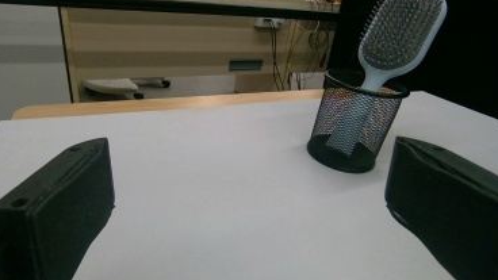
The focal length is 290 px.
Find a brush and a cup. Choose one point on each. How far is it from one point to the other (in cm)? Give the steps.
Brush: pixel (410, 8), depth ≈ 33.1 cm
Cup: pixel (356, 110), depth ≈ 30.9 cm
Difference across the image ≈ 13.8 cm
Depth difference = 33.1 - 30.9 = 2.2 cm
Distance = sqrt(difference across the image^2 + depth difference^2) = sqrt(13.8^2 + 2.2^2) = 14.0 cm
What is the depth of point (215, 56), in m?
1.538
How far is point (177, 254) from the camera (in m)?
0.216
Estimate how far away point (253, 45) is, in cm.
158.0
